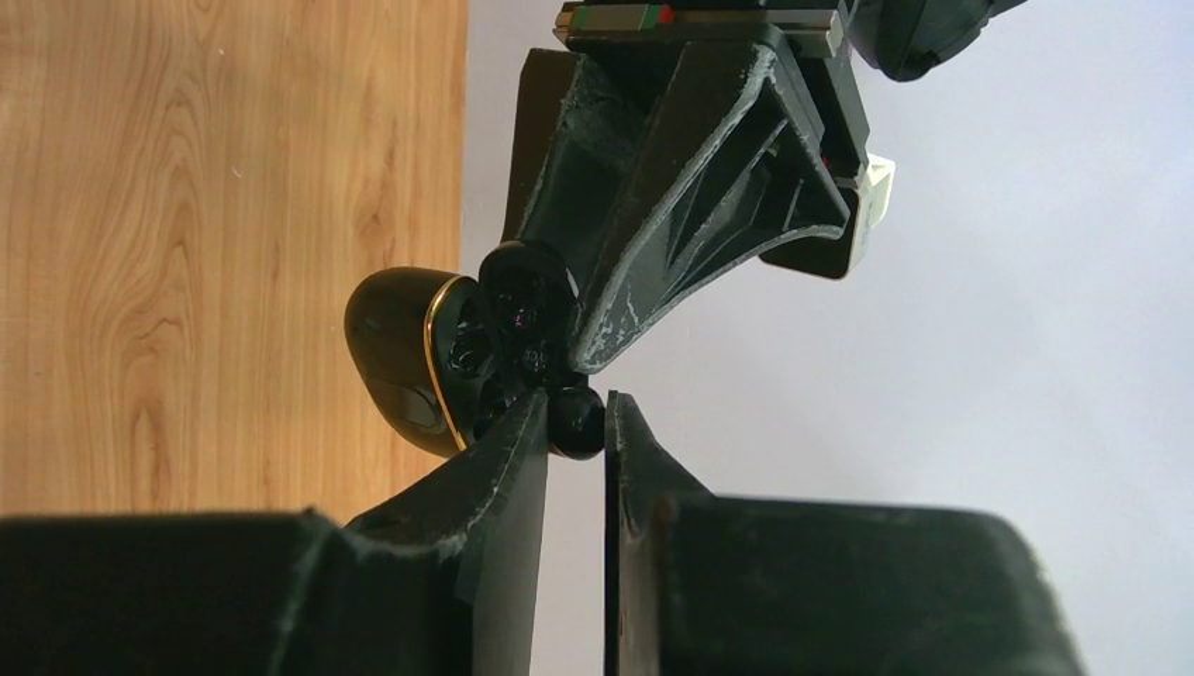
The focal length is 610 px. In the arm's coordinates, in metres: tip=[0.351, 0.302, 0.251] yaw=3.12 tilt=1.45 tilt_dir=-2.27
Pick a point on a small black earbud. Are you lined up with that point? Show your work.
Small black earbud: pixel (576, 418)
Spot straight below the gripper: left of the picture
Gap right in the picture ≈ -0.013 m (as if seen from straight overhead; perspective puts the point's pixel right of the landing spot)
Gap up in the picture ≈ -0.001 m
Picture right, in the arm's axes = (cos(yaw), sin(yaw)) = (cos(3.12), sin(3.12)) = (-1.000, 0.022)
Picture up, in the arm's axes = (-sin(yaw), cos(yaw)) = (-0.022, -1.000)
Move = gap right × picture right + gap up × picture up = -0.013 × (-1.000, 0.022) + (-0.001) × (-0.022, -1.000) = (0.013, 0.001) m
New position = tip + move = (0.351, 0.302) + (0.013, 0.001) = (0.364, 0.303) m
Length of the move = √(0.013² + 0.001²) = 0.013 m
Lined up (within 0.02 m)? 0.013 < 0.02, so yes
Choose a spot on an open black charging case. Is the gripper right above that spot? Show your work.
Open black charging case: pixel (409, 352)
Spot straight below the gripper: left of the picture
Gap right in the picture ≈ -0.028 m (as if seen from straight overhead; perspective puts the point's pixel right of the landing spot)
Gap up in the picture ≈ 0.014 m
Picture right, in the arm's axes = (cos(yaw), sin(yaw)) = (cos(3.12), sin(3.12)) = (-1.000, 0.022)
Picture up, in the arm's axes = (-sin(yaw), cos(yaw)) = (-0.022, -1.000)
Move = gap right × picture right + gap up × picture up = -0.028 × (-1.000, 0.022) + 0.014 × (-0.022, -1.000) = (0.028, -0.015) m
New position = tip + move = (0.351, 0.302) + (0.028, -0.015) = (0.379, 0.287) m
Length of the move = √(0.028² + (-0.015)²) = 0.032 m
Lined up (within 0.02 m)? 0.032 ≥ 0.02, so no
